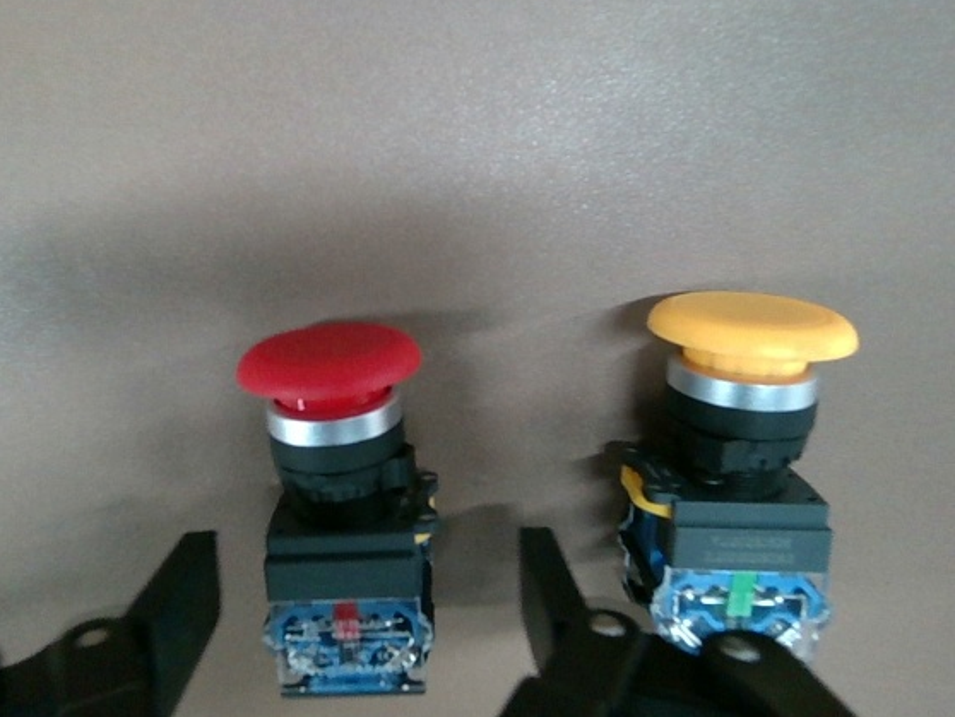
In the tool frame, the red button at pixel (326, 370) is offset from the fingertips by 1 centimeter left, 5 centimeters up and 2 centimeters back.
